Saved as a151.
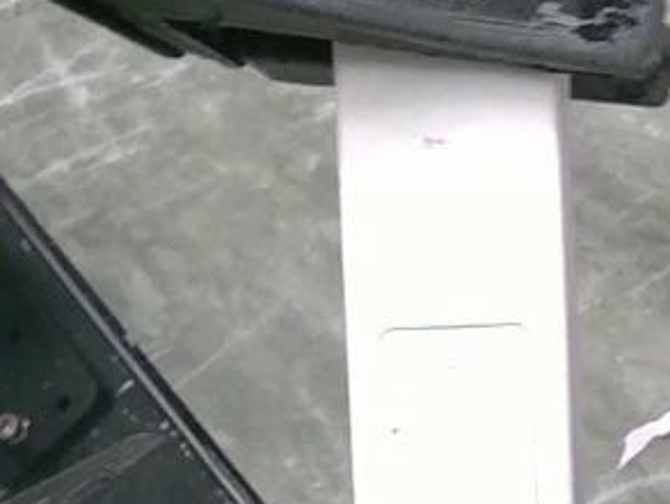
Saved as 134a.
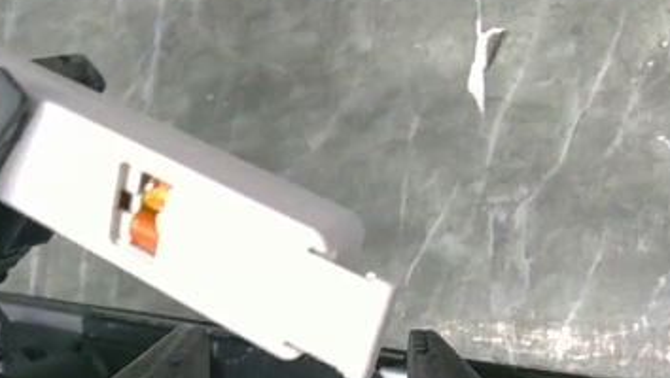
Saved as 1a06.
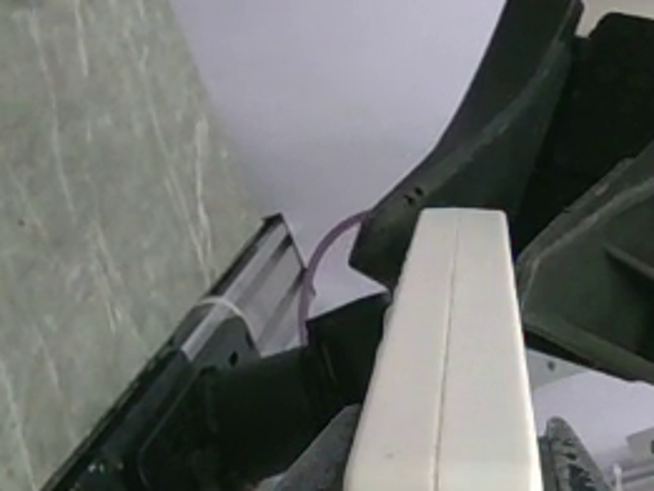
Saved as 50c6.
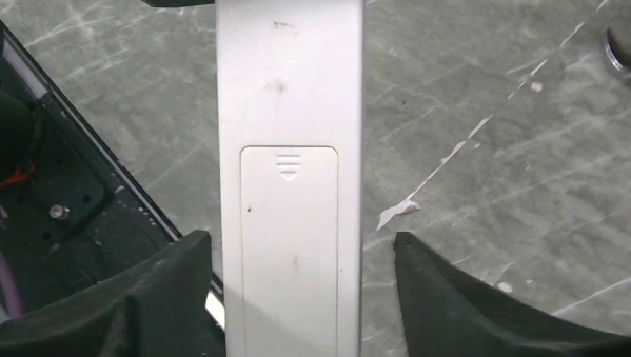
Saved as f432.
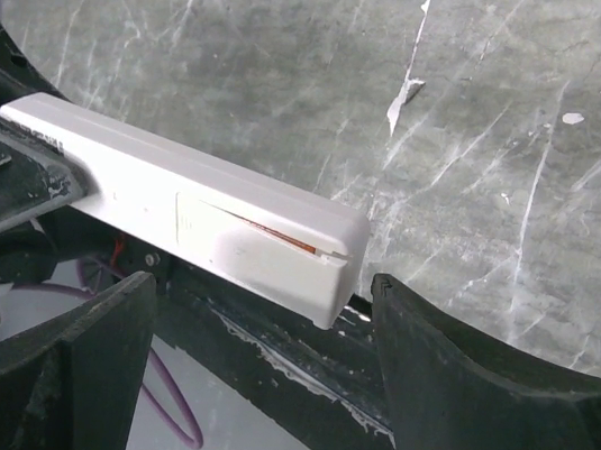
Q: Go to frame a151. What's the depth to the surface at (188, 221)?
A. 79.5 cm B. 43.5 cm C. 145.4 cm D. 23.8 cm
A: B
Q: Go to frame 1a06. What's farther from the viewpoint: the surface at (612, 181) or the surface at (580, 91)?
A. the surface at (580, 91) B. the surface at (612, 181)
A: A
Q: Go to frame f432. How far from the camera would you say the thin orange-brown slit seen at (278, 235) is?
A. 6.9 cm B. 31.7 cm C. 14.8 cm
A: C
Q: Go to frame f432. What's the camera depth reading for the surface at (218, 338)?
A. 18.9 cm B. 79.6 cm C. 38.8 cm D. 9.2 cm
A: C
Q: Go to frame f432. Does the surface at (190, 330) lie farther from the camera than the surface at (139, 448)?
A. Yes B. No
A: B
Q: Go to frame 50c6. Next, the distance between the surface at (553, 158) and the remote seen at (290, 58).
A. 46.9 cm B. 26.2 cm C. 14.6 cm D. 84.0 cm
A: B
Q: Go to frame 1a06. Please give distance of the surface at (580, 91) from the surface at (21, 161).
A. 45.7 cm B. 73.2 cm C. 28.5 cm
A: C
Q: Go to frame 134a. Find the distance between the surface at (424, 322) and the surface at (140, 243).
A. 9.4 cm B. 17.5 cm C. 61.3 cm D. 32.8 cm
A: B
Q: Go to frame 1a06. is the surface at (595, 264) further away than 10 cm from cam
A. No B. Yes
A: B
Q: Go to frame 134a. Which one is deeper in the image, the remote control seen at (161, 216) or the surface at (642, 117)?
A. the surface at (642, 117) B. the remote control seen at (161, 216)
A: A
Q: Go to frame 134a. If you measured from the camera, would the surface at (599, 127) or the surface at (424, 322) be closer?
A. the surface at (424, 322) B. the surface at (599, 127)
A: B
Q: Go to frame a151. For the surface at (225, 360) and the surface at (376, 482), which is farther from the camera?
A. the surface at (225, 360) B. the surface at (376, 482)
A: A
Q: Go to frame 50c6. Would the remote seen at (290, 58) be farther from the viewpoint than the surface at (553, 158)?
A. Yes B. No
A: B
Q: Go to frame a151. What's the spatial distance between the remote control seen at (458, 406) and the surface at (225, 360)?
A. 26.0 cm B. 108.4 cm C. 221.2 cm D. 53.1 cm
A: A
